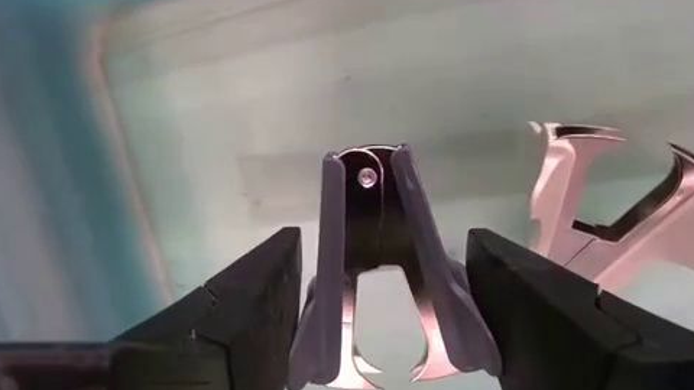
If the pale remover at [633, 214] were shoved to the right across the picture, would it head toward the edge or the middle? The edge
A crop window is centered on the pale remover at [633, 214]. To re-center it on the dark remover at [375, 228], which way should it slide, right or left? Left
